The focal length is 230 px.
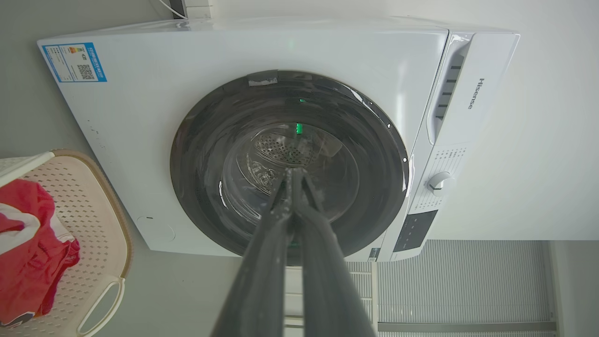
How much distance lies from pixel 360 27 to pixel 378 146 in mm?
210

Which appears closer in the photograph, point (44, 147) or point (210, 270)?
point (44, 147)

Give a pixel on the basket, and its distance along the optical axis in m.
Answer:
(93,206), 0.442 m

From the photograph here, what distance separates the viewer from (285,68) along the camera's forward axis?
15.19 inches

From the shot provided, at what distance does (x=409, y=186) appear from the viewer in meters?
0.499

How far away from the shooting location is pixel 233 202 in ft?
1.854

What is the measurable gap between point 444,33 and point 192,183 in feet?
1.803

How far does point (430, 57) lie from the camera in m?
0.373

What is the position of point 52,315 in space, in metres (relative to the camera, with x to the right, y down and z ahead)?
(-0.444, 0.280, 0.380)

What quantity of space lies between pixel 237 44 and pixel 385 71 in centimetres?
25.1

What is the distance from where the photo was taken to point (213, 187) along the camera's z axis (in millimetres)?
520

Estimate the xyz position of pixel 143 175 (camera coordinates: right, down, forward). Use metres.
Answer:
(-0.380, 0.036, 0.560)

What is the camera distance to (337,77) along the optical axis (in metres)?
0.390

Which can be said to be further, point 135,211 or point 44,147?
point 135,211

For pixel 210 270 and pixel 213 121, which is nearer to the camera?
pixel 213 121

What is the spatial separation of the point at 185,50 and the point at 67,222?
1.430 feet

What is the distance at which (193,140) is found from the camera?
448mm

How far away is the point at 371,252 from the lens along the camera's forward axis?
0.680 metres
